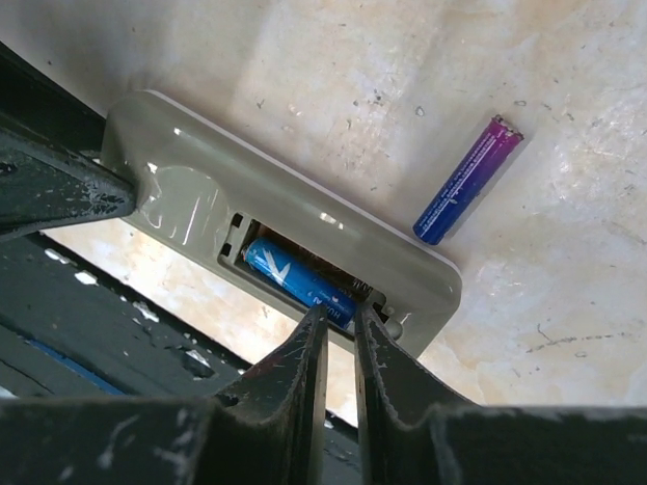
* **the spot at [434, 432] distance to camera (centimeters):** 3.6
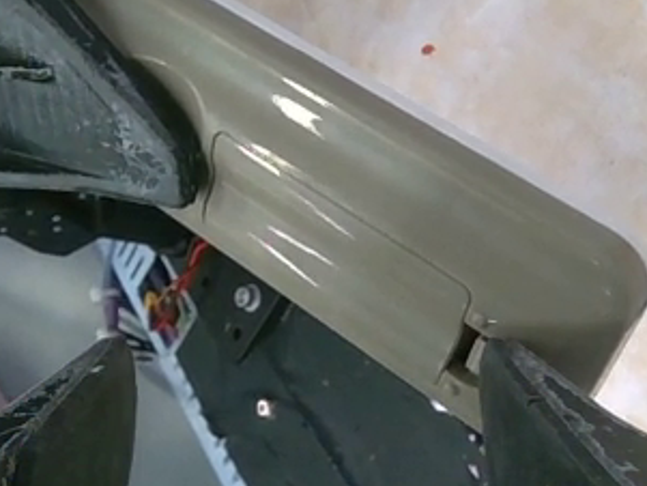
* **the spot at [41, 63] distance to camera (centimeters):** 17.8
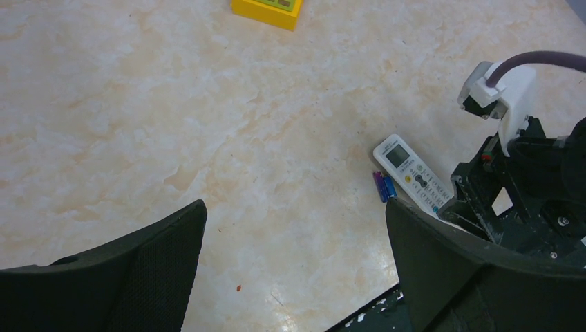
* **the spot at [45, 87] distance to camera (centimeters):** 37.9
